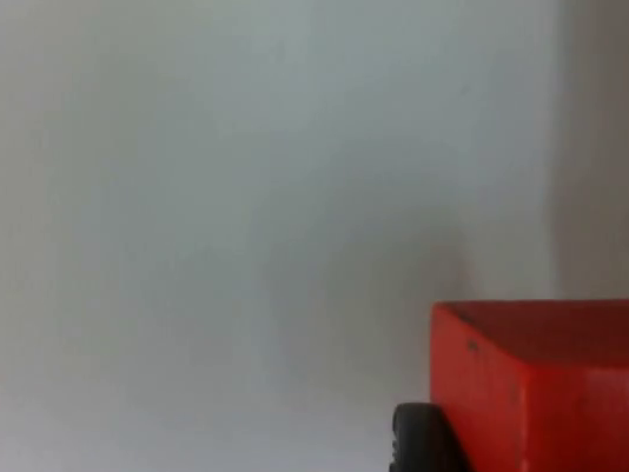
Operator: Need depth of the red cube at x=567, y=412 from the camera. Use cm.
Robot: 7.8cm
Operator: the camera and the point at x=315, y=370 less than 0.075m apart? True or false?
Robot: false
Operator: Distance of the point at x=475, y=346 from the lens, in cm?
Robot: 9.9cm
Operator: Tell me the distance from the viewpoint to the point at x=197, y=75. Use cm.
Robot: 17.4cm
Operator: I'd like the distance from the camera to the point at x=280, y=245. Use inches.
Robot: 7.0in
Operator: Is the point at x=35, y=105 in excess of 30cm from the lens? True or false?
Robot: false
